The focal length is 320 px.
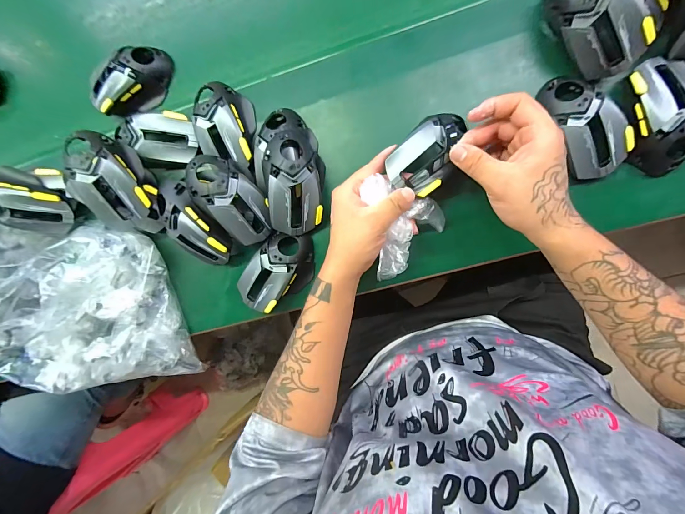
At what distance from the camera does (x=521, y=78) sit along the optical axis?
14.54 inches

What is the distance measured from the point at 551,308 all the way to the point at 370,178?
346 millimetres

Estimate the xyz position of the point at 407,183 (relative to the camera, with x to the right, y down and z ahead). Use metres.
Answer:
(0.071, -0.080, 0.347)

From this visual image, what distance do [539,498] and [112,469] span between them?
3.650 ft

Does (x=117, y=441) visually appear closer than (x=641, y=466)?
No

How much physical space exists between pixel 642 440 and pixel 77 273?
0.537m

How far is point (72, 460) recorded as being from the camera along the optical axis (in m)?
0.688

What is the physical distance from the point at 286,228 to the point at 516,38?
34.5cm

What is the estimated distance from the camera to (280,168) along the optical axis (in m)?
0.360

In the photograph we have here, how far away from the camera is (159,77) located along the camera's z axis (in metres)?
0.414

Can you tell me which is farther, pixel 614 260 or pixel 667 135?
pixel 667 135

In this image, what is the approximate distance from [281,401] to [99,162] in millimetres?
337

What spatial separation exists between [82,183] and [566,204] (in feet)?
1.621

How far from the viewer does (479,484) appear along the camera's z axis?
235 mm

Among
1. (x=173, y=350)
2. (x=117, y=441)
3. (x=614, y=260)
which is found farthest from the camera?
(x=117, y=441)

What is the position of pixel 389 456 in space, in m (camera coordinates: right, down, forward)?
(0.040, 0.168, 0.268)

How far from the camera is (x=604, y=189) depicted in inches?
14.57

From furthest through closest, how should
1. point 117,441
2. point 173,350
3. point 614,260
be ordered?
point 117,441
point 173,350
point 614,260

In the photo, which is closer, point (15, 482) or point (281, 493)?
point (281, 493)

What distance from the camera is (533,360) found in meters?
0.356

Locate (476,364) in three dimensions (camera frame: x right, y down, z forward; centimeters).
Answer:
(15.0, 12.0, 35.7)

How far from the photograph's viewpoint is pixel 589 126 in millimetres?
340

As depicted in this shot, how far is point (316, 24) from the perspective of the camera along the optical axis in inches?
16.23
